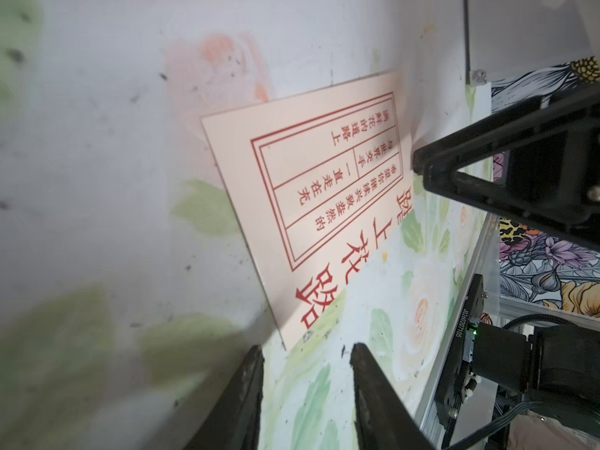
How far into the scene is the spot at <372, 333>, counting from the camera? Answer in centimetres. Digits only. 16.5
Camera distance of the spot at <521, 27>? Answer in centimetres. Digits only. 22.6
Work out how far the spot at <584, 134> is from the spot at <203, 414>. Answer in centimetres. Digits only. 18.7
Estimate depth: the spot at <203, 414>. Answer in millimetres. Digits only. 88
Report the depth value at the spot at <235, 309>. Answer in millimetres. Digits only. 93
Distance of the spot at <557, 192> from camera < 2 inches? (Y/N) N.
